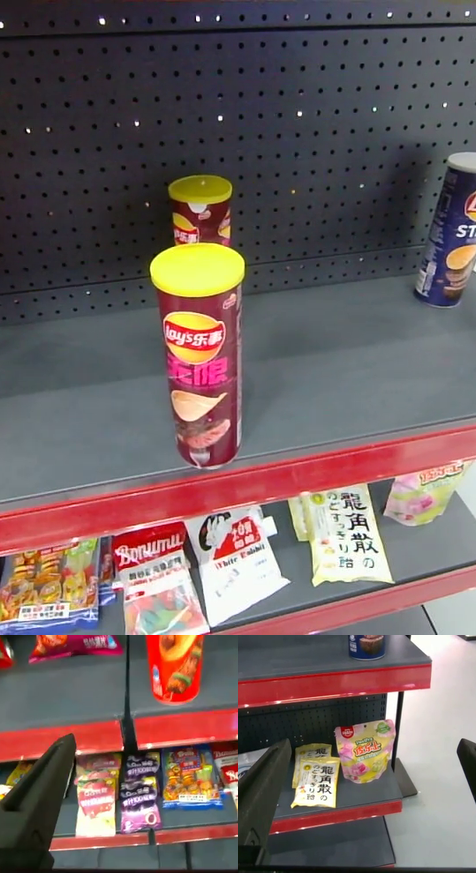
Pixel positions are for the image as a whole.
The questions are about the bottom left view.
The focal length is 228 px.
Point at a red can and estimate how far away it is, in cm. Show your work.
Location: (173, 660)
Opposite edges: (149, 665), (201, 665)
Size in pixels = 201 - 149 = 52 px
Real size ≈ 5.9 cm
Depth = focal length · real size / size in pixels = 228 · 5.9 / 52 = 25.9 cm
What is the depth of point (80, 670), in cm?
37.4
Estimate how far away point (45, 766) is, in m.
0.099
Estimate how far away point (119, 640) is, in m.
0.423
